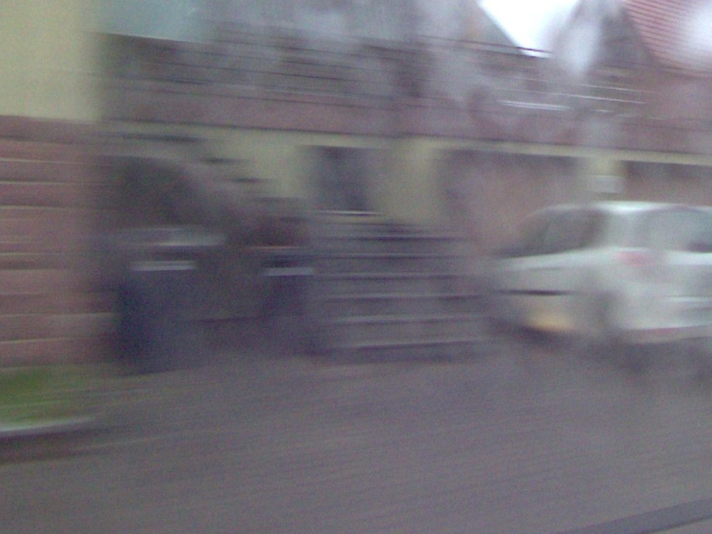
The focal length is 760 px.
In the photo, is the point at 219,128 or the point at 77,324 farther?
the point at 219,128

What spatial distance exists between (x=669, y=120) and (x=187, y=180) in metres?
6.80

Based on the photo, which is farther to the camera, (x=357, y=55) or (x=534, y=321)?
(x=357, y=55)

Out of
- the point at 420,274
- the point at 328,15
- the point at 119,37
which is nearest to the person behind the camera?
the point at 420,274

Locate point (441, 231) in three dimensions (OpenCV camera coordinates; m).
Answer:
(1.14, -0.44, 10.06)

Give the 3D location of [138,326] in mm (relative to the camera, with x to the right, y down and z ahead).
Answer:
(-1691, 434, 6470)

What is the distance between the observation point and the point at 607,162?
10.4 metres

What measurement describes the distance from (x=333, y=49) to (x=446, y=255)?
10.6ft

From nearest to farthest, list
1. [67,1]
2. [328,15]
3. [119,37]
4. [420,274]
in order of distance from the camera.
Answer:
[67,1] < [420,274] < [119,37] < [328,15]

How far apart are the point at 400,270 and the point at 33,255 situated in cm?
333

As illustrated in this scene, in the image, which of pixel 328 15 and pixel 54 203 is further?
pixel 328 15

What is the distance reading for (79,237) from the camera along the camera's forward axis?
20.4ft

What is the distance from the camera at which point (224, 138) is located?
9.50 metres

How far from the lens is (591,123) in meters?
10.2

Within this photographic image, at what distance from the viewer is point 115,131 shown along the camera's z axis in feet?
24.9

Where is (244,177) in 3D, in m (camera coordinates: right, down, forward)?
(-1.10, -0.88, 7.98)

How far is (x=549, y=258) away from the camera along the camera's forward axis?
742 cm

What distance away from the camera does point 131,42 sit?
9.19 m

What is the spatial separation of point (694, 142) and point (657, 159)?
610 millimetres

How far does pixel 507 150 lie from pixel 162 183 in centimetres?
442

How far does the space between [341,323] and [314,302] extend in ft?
2.97

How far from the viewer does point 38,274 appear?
6094 millimetres

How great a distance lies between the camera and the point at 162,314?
6.57 metres
